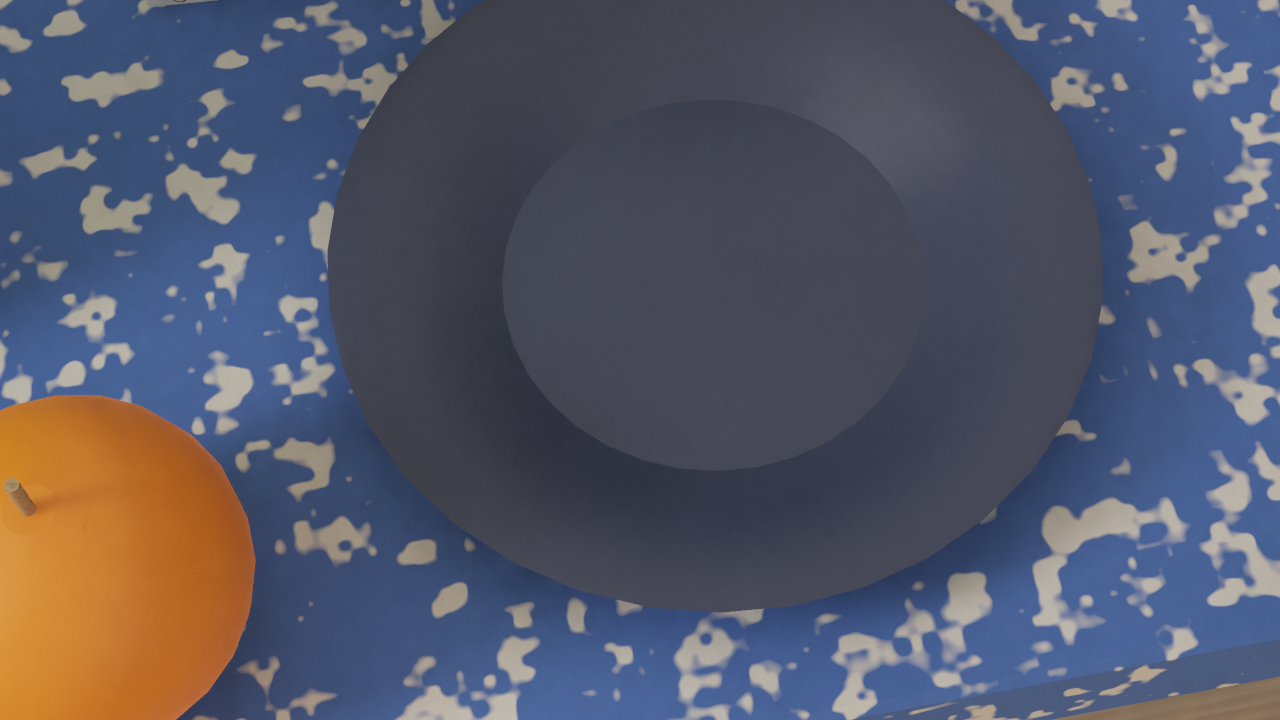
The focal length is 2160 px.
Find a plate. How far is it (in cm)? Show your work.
Location: (715, 288)
Edges: (329, 306), (1101, 306)
Size in the image = 1101 - 329 = 772 px
True size ≈ 14.8 cm
Depth = focal length × true size / size in the image = 2160 × 14.8 / 772 = 41.4 cm
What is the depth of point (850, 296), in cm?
43.0
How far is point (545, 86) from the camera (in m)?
0.447
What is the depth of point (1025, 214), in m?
0.427
